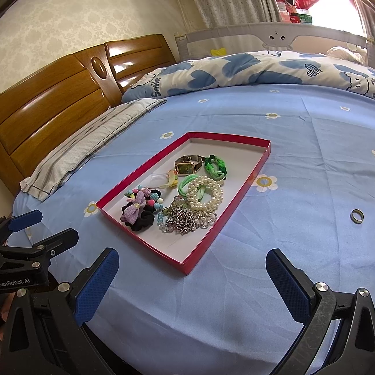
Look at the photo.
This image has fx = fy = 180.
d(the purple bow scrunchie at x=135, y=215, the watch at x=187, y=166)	5 inches
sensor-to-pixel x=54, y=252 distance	5 inches
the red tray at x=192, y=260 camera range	7 inches
